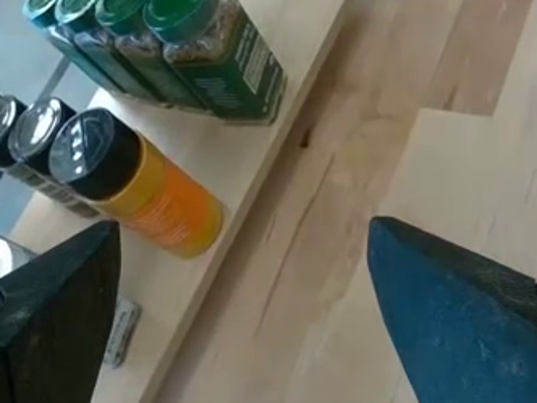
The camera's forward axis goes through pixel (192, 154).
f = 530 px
**What move, in inches along the camera axes (x right, y down, z forward), would bring the gripper's fingertips exactly to the black lid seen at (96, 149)?**
(-2.2, -0.8, 5.8)

